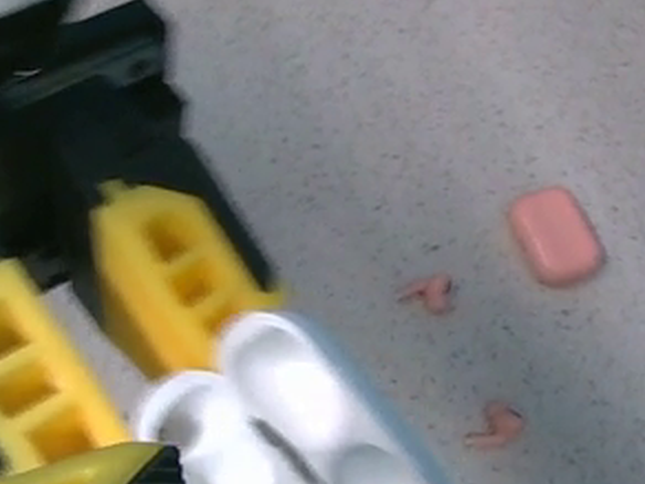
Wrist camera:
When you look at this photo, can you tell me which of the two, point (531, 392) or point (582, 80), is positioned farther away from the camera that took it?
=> Point (582, 80)
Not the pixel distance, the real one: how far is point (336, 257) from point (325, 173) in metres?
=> 0.055 m
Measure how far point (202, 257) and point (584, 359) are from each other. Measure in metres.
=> 0.353 m
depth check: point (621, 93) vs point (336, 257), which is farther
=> Point (621, 93)
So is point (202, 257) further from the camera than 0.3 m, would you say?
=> Nope
